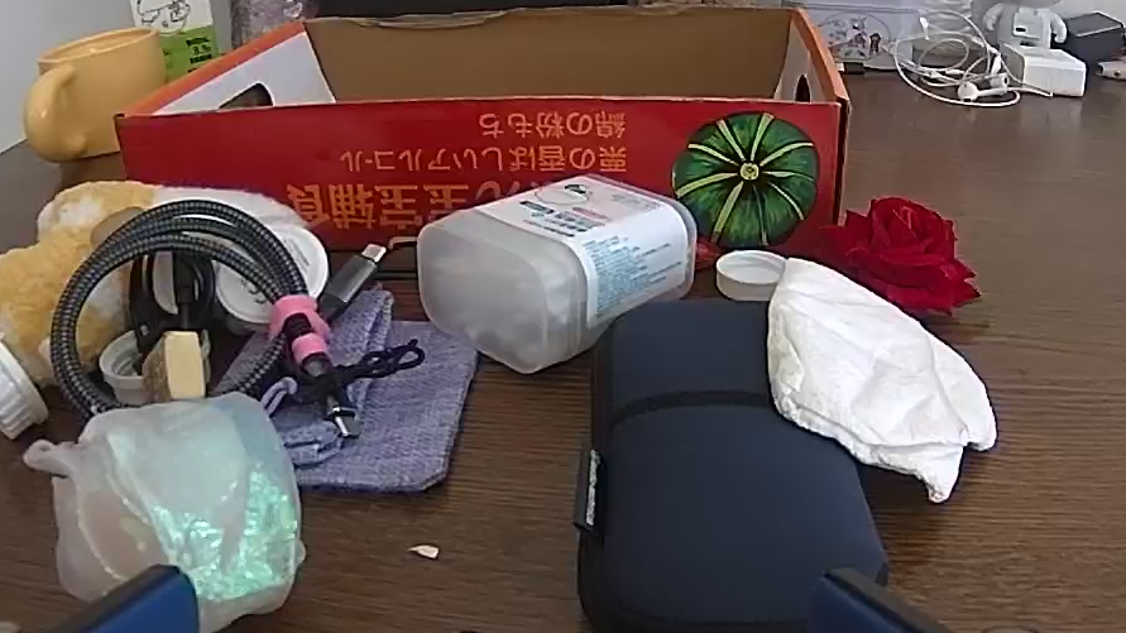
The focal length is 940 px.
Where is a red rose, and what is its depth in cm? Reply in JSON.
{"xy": [894, 248], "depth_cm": 32.6}
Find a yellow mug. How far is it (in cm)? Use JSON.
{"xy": [94, 77], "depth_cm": 59.3}
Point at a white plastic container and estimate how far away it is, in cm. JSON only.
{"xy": [521, 277], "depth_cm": 30.2}
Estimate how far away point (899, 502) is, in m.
0.249
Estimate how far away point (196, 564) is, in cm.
19.8
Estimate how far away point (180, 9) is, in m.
0.767
